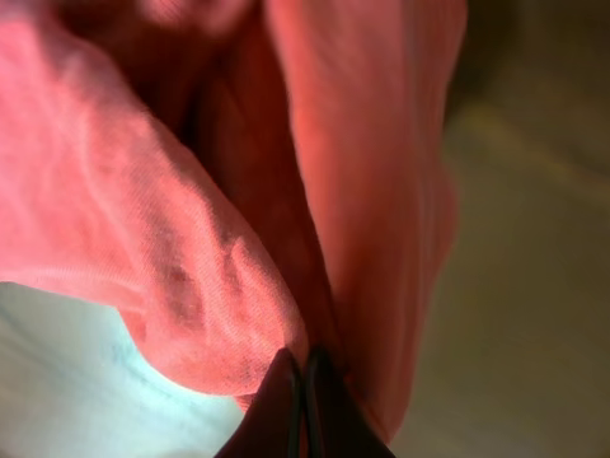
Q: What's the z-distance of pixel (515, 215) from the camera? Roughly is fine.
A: It's roughly 22 centimeters from the lens.
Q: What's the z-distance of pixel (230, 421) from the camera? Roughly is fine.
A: It's roughly 29 centimeters from the lens.
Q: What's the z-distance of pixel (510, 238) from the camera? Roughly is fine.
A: It's roughly 23 centimeters from the lens.
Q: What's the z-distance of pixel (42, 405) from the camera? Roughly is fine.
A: It's roughly 30 centimeters from the lens.
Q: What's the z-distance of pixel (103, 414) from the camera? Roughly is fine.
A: It's roughly 30 centimeters from the lens.
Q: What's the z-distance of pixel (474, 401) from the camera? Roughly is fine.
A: It's roughly 26 centimeters from the lens.
